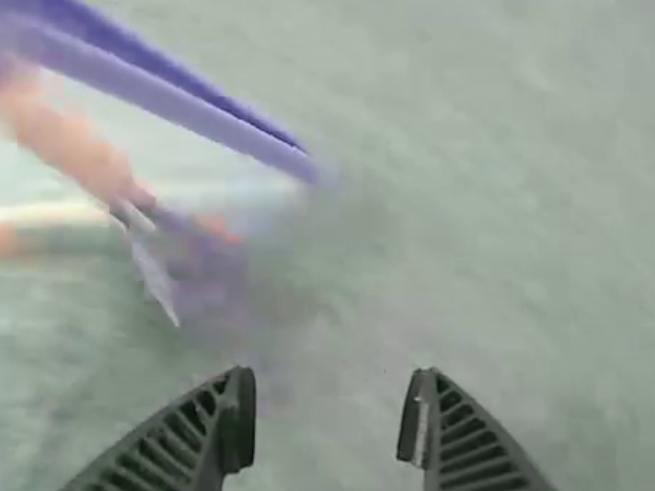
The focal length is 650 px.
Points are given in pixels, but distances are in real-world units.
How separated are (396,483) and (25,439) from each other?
0.166 m

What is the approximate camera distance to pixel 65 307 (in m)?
0.318

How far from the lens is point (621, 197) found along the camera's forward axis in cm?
35.8

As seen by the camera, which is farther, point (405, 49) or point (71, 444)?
point (405, 49)

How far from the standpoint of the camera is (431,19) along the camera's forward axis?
0.427m

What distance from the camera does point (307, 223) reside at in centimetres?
34.7

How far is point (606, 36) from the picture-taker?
42.2 cm

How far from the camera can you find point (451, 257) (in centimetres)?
33.8

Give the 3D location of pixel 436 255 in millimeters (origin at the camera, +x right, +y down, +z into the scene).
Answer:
(56, 5, 339)

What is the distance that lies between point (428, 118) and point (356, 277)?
4.42 inches

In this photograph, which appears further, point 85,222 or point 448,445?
point 85,222

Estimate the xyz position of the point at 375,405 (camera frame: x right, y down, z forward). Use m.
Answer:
(0.022, 0.073, 0.297)

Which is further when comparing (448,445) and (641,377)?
(641,377)

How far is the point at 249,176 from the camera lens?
0.361 metres

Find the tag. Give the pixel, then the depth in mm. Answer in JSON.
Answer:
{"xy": [161, 244], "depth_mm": 338}

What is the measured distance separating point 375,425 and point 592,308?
122 mm

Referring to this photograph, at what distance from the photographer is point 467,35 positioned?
1.378ft

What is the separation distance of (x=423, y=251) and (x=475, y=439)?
0.771 ft
